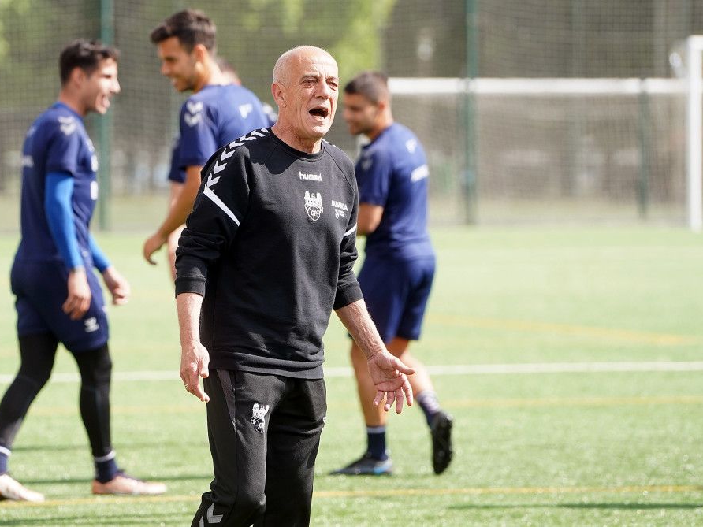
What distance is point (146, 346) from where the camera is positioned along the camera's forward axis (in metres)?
23.7

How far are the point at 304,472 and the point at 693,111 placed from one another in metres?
43.5

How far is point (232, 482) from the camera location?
8022 millimetres

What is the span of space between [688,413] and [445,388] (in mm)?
2896

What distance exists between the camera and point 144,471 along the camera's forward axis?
13579 millimetres

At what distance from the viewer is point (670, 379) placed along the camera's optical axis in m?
19.5

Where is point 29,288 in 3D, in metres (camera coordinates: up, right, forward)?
(-0.12, -1.56, 12.24)

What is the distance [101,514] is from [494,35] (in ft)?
185

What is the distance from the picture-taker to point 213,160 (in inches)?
329

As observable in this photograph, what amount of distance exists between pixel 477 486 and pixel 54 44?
51870 mm

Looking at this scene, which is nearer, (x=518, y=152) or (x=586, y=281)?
(x=586, y=281)

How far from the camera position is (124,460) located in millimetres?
14175

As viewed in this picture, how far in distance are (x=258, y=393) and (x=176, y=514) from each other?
11.7 feet

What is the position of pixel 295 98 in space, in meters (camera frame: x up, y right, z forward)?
(0.54, -0.18, 8.24)

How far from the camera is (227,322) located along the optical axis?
27.2 ft

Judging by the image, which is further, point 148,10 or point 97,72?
point 148,10

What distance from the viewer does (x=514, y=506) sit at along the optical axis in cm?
1180

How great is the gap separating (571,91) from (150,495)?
5956cm

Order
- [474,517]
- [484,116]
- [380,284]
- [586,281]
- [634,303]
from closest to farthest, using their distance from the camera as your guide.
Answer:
[474,517] < [380,284] < [634,303] < [586,281] < [484,116]

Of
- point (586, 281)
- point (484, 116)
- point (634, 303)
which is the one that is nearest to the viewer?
point (634, 303)

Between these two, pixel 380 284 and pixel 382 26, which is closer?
pixel 380 284

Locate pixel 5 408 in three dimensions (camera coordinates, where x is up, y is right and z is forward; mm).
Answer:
(-711, -1694, 12399)

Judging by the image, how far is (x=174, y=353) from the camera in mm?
22837
